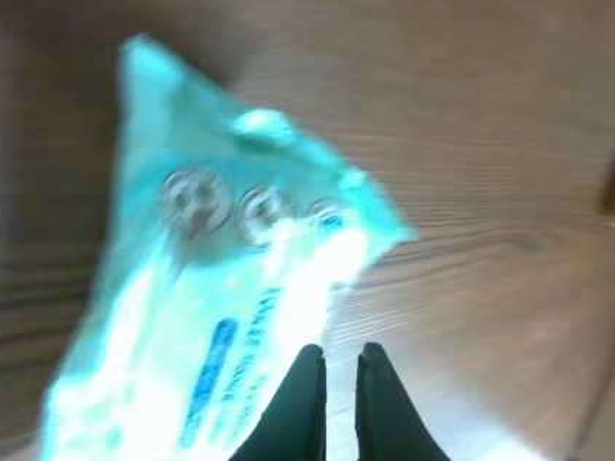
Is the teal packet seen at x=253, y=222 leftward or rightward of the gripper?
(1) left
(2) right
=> (1)
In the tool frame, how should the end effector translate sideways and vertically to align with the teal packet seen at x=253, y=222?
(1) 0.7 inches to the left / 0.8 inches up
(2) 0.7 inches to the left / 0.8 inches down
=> (1)
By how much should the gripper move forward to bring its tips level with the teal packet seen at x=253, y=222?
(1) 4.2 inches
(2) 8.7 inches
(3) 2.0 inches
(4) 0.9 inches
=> (4)
